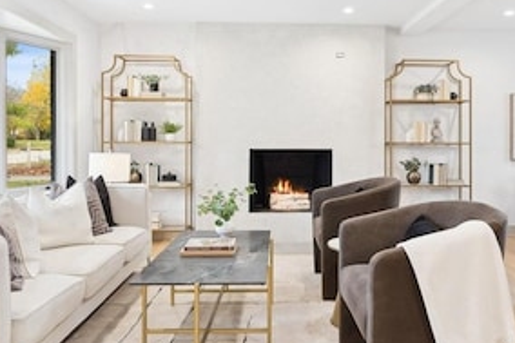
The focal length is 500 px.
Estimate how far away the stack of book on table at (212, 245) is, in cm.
317.1
